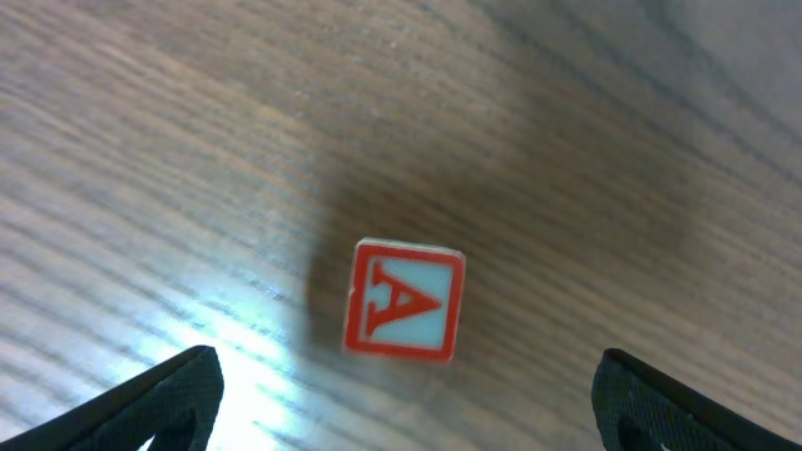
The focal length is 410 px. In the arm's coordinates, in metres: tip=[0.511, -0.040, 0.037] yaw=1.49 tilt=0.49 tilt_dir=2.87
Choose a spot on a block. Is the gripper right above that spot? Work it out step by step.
Block: at (407, 276)
Going straight down, the gripper lands at: (396, 355)
Offset right in the picture ~ 0.002 m
Offset up in the picture ~ 0.020 m
Picture right, in the arm's axes = (cos(yaw), sin(yaw)) = (cos(1.49), sin(1.49)) = (0.081, 0.997)
Picture up, in the arm's axes = (-sin(yaw), cos(yaw)) = (-0.997, 0.081)
Move = offset right * picture right + offset up * picture up = 0.002 * (0.081, 0.997) + 0.020 * (-0.997, 0.081) = (-0.020, 0.004) m
Target = tip + move = (0.511, -0.040) + (-0.020, 0.004) = (0.491, -0.036) m
Distance to move = sqrt((-0.020)**2 + 0.004**2) = 0.02040 m
Lined up (within 0.02 m)? 0.02040 >= 0.02, so no
